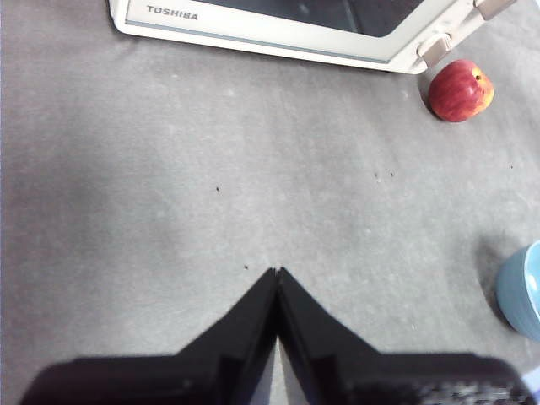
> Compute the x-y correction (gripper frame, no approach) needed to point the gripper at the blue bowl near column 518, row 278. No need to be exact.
26 cm to the right; 15 cm down
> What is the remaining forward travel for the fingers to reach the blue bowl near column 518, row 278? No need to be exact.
24 cm
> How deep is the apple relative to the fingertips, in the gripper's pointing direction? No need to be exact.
38 cm
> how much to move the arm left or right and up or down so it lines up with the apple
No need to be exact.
23 cm to the right; 3 cm up
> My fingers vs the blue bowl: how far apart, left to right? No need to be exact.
26 cm to the right
